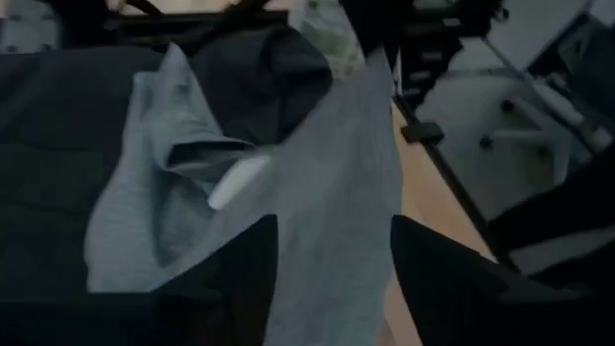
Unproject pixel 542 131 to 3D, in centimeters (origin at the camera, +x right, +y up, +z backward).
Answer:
(121.8, 21.3, -161.9)

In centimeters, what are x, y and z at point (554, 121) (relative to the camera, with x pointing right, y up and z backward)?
(131.6, 27.7, -166.6)

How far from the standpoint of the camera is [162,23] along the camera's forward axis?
0.404m

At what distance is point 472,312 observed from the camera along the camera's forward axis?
0.062 metres

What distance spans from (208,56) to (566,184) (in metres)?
0.857

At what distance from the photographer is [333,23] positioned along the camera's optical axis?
342mm

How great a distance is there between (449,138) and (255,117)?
5.062 feet

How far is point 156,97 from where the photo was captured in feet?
0.850

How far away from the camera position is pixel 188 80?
0.871 feet

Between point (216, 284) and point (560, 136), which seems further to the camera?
point (560, 136)

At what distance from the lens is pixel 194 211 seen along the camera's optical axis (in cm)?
19.9

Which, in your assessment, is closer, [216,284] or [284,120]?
[216,284]

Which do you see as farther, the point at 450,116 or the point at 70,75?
the point at 450,116

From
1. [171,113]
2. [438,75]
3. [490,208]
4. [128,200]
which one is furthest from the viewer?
[490,208]

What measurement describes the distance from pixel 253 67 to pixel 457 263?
0.241 m

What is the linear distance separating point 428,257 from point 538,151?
1.997m

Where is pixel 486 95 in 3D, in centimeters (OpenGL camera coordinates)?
(106.5, 46.2, -187.8)

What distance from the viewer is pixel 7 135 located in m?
0.226

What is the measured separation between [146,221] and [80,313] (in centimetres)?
16.6

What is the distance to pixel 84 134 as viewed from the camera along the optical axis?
0.249 meters

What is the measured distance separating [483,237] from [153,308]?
38.6cm

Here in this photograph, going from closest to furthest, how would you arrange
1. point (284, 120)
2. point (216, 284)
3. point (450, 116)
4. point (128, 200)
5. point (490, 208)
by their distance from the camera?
1. point (216, 284)
2. point (128, 200)
3. point (284, 120)
4. point (490, 208)
5. point (450, 116)

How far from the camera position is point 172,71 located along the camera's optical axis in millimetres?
262
